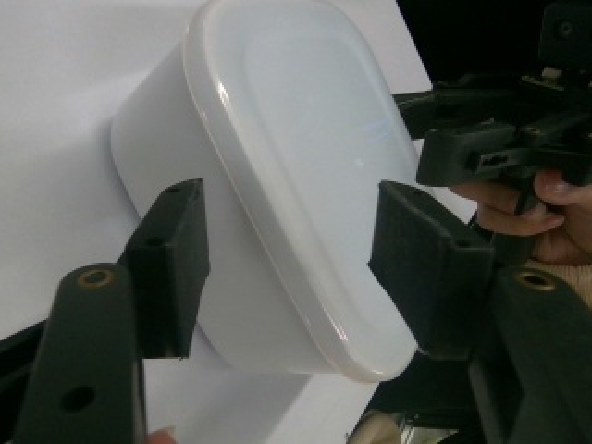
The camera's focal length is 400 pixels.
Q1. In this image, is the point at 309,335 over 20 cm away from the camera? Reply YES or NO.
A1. NO

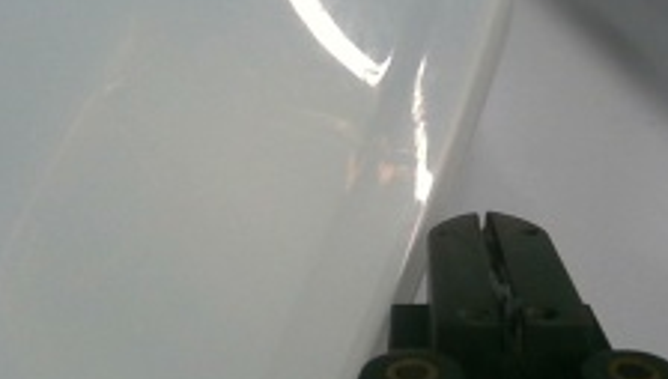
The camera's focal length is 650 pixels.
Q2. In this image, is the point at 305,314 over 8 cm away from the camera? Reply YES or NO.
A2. YES

